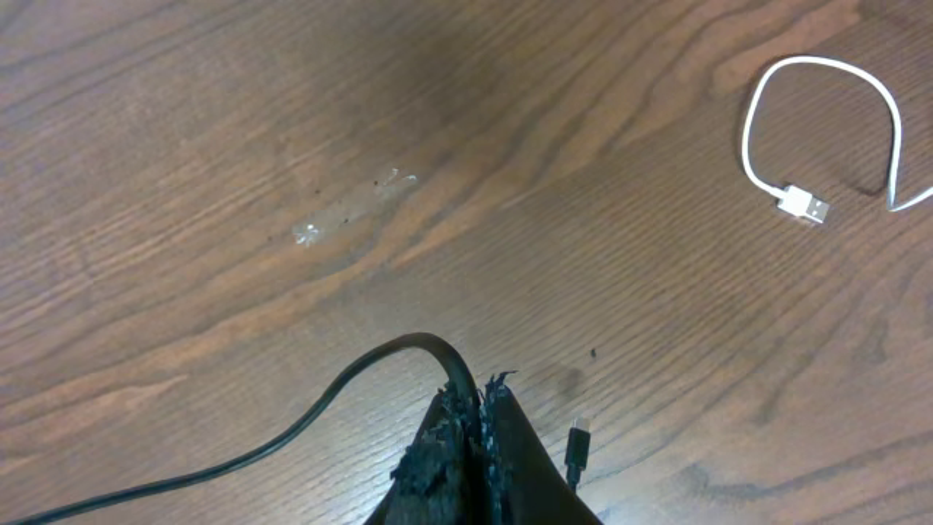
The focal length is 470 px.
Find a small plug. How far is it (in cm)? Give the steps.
Location: (802, 204)
Edge pixels: (784, 195), (826, 216)
Span in the image = sqrt((826 - 784)^2 + (216 - 195)^2) = 47 px
Physical span: about 2.8 cm
Distance = focal length * physical span / span in the image = 470 * 2.8 / 47 = 28.0 cm
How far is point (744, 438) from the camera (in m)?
0.269
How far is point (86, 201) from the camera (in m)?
0.295
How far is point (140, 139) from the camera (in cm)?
29.7
